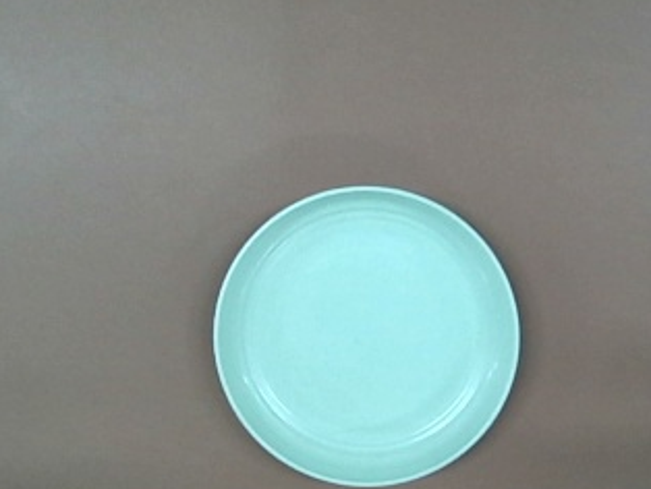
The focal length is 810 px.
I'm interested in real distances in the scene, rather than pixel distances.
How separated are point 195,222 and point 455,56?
20.4 cm

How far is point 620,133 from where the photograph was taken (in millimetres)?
518

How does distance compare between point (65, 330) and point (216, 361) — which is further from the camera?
point (65, 330)

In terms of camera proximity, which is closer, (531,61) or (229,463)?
(531,61)

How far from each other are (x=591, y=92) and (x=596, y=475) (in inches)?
10.32

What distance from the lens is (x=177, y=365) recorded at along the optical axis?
22.02 inches

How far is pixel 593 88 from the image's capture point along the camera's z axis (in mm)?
518

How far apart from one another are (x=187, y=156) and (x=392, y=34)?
15.8cm

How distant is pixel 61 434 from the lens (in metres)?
0.571

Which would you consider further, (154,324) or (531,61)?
(154,324)

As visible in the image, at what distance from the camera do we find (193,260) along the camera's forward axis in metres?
0.552

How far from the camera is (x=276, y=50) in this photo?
21.12 inches

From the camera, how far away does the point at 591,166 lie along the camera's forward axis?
522mm

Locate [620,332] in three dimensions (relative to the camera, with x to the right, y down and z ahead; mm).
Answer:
(201, 60, 527)

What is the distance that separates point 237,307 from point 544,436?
0.227 m

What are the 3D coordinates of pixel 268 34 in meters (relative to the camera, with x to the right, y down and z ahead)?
(-0.036, -0.137, 0.536)

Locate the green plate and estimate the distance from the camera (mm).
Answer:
[368, 334], 539 mm

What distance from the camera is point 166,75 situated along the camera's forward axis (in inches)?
21.44
